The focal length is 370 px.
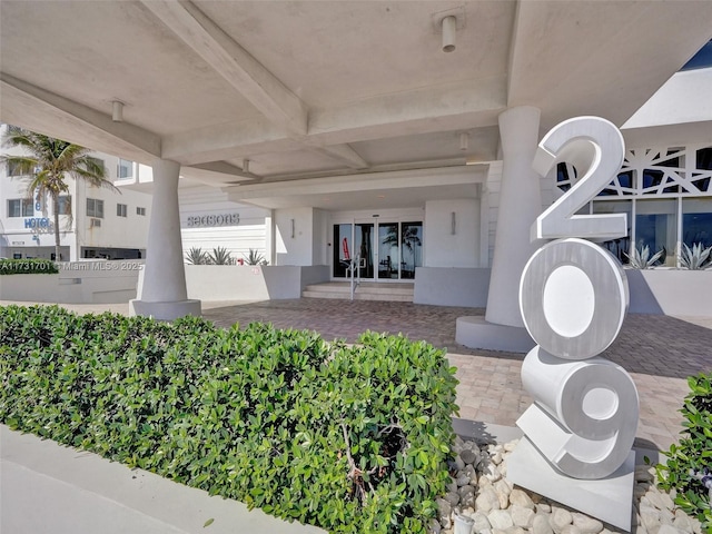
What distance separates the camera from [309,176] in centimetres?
1102

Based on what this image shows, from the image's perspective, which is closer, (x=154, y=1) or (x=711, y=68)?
(x=154, y=1)

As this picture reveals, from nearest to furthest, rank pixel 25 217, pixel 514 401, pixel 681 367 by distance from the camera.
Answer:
pixel 514 401 < pixel 681 367 < pixel 25 217

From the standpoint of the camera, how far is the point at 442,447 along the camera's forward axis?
5.85 ft

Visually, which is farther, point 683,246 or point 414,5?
point 683,246

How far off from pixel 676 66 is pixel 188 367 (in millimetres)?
6233

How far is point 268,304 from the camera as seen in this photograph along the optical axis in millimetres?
10781

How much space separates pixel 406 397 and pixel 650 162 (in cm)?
1145

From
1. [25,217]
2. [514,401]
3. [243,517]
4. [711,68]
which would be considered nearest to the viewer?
[243,517]

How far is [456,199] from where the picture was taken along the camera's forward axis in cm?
1140

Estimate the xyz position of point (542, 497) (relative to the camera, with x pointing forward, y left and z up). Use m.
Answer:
(2.20, -1.11, -1.38)

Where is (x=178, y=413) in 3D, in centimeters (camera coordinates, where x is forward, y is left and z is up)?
(231, 112, -92)

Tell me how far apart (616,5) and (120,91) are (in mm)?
6582

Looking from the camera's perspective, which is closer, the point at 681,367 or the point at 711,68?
the point at 681,367

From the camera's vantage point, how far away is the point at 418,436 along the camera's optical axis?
1.82m

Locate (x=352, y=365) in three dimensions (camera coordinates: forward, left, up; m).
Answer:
(2.03, 0.02, -0.54)

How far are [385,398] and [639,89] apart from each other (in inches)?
223

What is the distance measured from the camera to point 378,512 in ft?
5.72

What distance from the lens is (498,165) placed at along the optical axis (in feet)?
34.8

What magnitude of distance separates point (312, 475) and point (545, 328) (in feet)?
5.08

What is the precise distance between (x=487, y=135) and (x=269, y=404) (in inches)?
281

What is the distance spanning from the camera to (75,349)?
9.13 ft

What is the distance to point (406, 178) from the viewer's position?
9.55 metres
